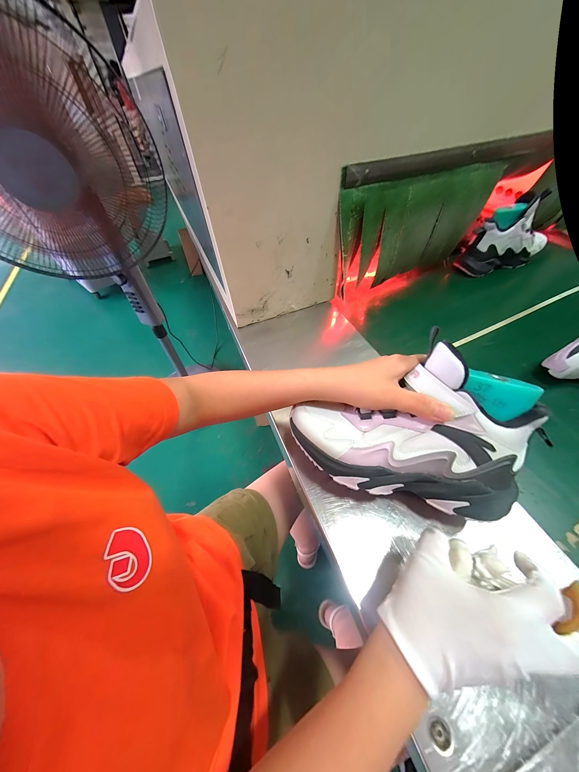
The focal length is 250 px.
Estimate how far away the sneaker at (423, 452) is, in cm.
29.9
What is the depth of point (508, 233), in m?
0.599
